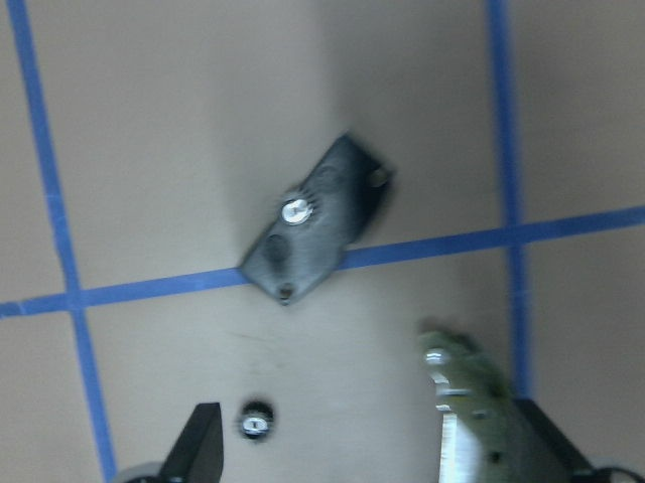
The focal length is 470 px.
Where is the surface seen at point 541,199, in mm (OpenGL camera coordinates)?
(124, 25, -268)

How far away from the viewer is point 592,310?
0.277 m

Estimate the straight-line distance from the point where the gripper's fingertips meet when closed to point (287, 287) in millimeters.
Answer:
120

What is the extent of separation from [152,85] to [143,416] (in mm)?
198

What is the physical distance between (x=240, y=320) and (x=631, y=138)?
9.70 inches

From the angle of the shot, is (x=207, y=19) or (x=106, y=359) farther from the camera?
(x=106, y=359)

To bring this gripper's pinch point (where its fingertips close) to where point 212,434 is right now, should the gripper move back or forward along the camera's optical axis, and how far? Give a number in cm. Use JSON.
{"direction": "back", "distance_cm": 2.7}

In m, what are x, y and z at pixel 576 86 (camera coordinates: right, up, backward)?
(0.140, 0.088, -0.259)

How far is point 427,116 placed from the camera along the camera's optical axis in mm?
263

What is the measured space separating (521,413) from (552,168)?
17.5 centimetres

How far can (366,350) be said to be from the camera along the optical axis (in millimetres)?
281

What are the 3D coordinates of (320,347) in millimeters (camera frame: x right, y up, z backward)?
(-3, -63, -281)

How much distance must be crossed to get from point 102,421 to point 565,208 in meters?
0.306

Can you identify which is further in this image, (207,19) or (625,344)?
(625,344)

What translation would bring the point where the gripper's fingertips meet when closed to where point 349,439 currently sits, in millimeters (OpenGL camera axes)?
(2, -64, -129)

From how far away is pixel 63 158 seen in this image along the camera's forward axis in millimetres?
269

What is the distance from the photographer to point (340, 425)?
288 millimetres

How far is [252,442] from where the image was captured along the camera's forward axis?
289 millimetres

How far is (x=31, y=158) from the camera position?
0.883 feet

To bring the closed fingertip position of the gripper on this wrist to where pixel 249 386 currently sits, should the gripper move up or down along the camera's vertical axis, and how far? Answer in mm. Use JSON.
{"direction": "down", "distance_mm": 30}

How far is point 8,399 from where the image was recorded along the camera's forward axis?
287mm

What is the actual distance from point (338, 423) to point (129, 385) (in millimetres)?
130

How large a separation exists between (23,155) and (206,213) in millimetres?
110

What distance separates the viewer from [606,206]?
10.54 inches
